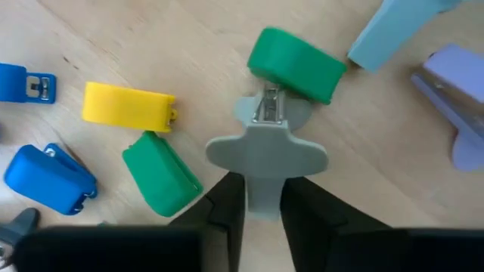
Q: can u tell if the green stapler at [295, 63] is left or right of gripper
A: Right
